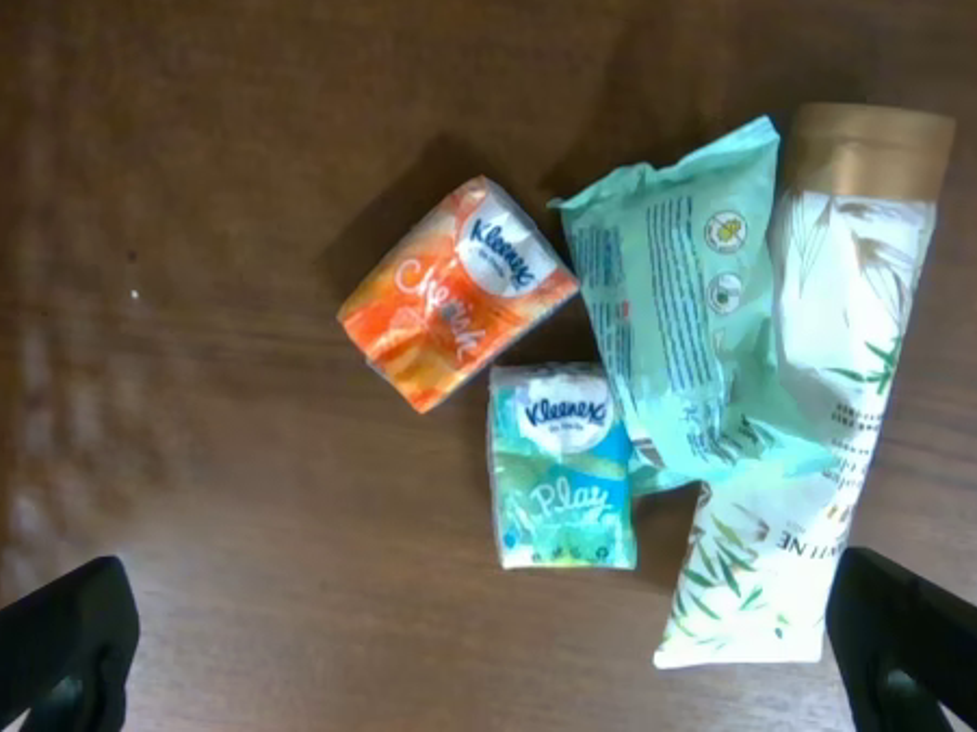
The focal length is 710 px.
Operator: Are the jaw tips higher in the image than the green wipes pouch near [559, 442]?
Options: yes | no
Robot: no
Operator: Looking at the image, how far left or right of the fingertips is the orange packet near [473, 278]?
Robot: Left: 5 millimetres
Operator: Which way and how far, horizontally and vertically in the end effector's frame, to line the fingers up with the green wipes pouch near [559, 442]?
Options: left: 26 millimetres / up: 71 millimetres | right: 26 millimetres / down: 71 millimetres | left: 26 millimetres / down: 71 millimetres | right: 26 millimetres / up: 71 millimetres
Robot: right: 26 millimetres / down: 71 millimetres
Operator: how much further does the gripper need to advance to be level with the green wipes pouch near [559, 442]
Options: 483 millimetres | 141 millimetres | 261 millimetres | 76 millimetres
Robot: 141 millimetres
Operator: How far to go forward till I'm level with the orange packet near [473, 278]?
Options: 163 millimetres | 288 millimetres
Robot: 163 millimetres
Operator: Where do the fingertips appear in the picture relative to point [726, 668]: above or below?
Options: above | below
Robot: above
